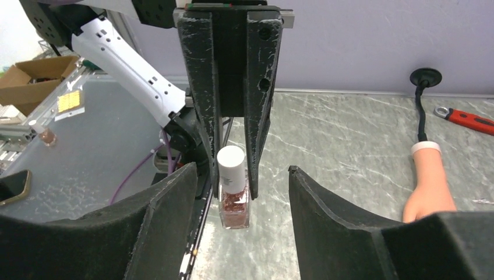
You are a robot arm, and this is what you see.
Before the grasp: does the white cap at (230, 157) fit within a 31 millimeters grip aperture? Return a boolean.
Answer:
true
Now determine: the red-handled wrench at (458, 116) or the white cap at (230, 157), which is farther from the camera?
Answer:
The farther one is the red-handled wrench.
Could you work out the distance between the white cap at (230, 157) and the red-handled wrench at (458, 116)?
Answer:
My estimate is 0.641 meters.
